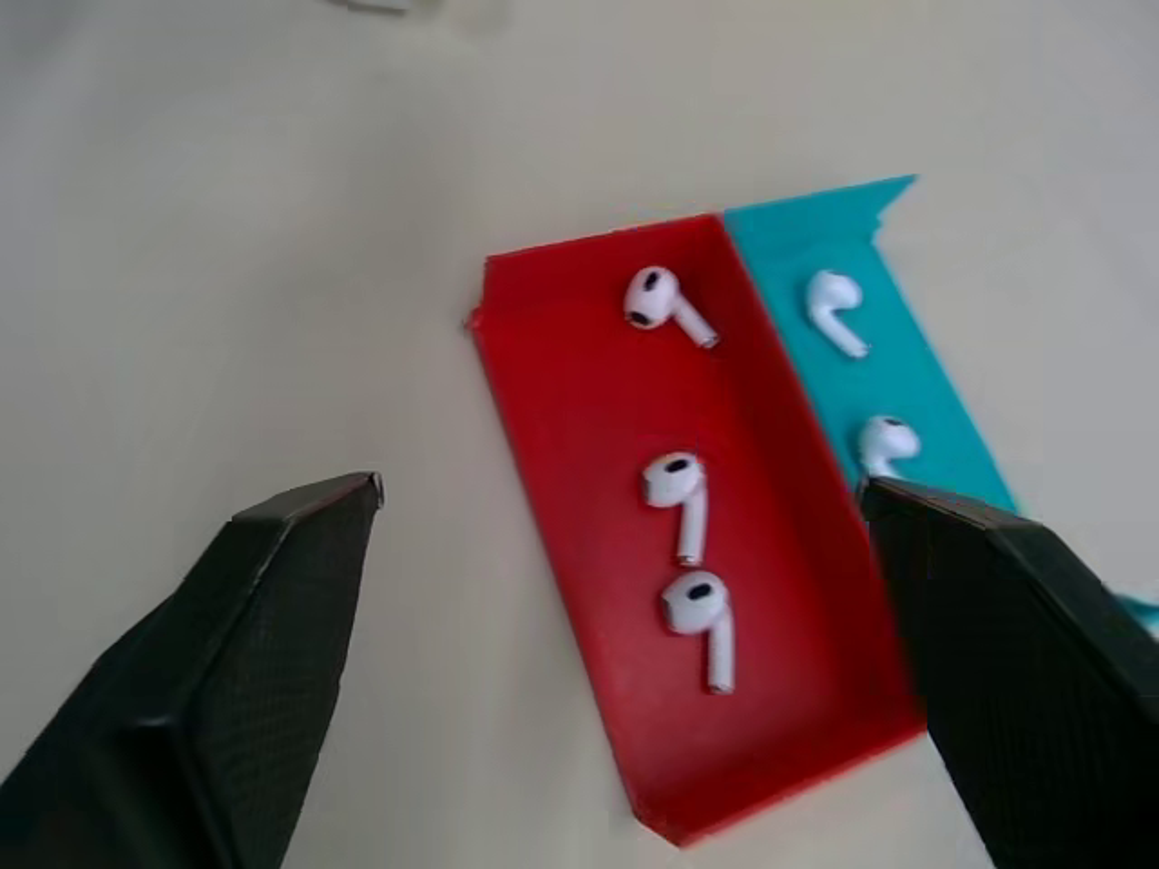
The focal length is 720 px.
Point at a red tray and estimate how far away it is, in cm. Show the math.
Position in the image: (545, 326)
Edge pixels: (550, 564), (837, 468)
Apparent span = √((837 - 550)² + (564 - 468)²) = 303 px
True span ≈ 8.9 cm
Depth = focal length × true span / apparent span = 720 × 8.9 / 303 = 21.1 cm
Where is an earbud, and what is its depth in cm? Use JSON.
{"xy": [654, 299], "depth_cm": 23.6}
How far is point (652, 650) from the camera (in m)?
0.201
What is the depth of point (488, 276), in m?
0.221
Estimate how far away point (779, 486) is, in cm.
22.6
